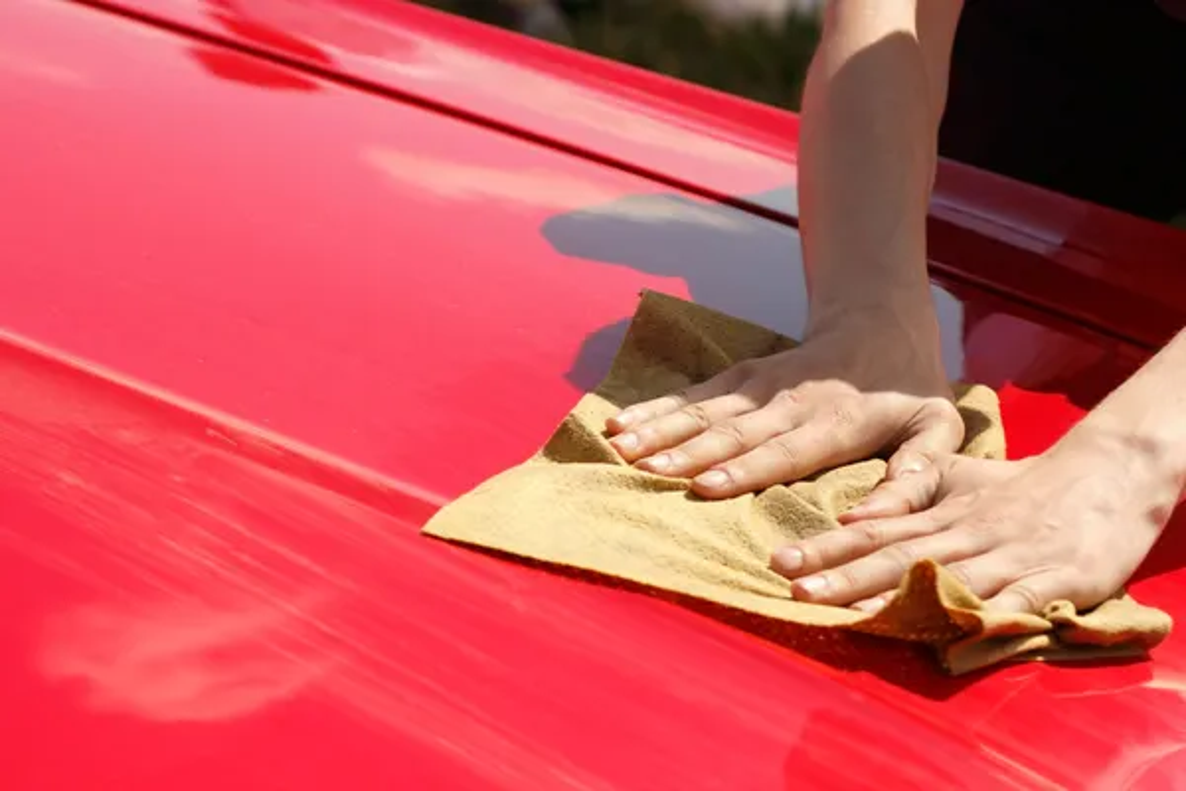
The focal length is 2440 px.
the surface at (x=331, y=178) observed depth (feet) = 4.6
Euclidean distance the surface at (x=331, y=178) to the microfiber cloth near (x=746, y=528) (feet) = 1.3
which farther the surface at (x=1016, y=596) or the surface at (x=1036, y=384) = surface at (x=1036, y=384)
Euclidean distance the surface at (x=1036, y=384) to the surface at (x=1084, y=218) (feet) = 0.8
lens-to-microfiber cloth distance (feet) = 3.7
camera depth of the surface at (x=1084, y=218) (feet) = 5.2
